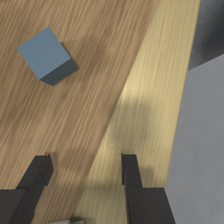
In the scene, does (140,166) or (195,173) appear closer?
(140,166)

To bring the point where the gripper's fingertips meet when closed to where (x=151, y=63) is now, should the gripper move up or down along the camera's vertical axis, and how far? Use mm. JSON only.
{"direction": "up", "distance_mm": 82}

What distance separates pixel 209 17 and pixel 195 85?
54.4 cm

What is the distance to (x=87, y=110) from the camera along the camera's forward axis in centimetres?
14.1

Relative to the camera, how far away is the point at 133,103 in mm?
145

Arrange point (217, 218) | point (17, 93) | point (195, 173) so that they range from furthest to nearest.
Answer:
point (195, 173) > point (217, 218) > point (17, 93)

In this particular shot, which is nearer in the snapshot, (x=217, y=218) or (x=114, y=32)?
(x=114, y=32)

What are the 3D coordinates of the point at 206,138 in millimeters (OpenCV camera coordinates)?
(280, 78, 483)

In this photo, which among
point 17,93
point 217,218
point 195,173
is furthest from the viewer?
point 195,173

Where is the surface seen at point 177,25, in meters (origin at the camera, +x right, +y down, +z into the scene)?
(0.059, -0.077, 0.145)

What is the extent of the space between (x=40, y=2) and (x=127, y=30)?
0.255 feet

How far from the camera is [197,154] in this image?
511mm

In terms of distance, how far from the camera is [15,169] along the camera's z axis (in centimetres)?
13.9

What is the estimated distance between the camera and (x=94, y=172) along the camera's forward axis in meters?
0.14

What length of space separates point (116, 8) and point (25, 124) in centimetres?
12.7

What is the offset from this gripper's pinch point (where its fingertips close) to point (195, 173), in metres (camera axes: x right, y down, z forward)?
(0.278, 0.149, 0.374)

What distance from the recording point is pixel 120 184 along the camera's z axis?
0.14m

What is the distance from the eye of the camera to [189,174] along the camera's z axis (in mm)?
534

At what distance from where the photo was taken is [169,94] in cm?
14.6

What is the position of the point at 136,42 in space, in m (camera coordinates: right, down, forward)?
(0.021, -0.061, 0.142)

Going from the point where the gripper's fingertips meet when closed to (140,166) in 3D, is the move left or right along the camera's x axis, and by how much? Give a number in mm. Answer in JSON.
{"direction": "right", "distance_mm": 46}

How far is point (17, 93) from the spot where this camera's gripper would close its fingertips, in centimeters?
8.3

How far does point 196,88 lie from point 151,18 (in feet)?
1.72

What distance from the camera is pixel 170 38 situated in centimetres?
14.5

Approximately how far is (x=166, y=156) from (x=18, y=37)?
165mm

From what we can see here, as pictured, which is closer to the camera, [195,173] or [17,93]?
[17,93]

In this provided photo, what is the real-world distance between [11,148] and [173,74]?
6.08 inches
